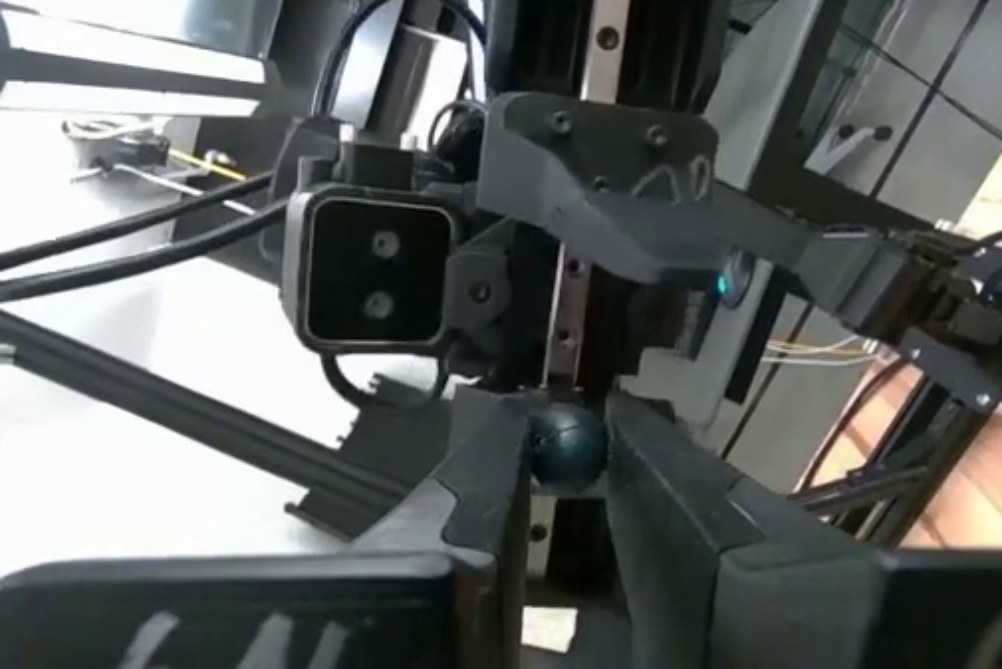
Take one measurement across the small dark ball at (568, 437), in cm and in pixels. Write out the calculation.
Actual size ≈ 1.5 cm
Edge pixels: (568, 403), (568, 495)
Size in the image = 495 − 403 = 92 px
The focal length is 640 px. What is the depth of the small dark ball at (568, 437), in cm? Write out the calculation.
Depth = focal length × actual size / size in the image = 640 × 1.5 / 92 = 10.4 cm
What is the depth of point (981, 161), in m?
2.056
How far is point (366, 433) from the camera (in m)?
3.306
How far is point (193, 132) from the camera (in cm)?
336.7
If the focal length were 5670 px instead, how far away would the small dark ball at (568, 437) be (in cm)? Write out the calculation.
Depth = focal length × actual size / size in the image = 5670 × 1.5 / 92 = 92.4 cm
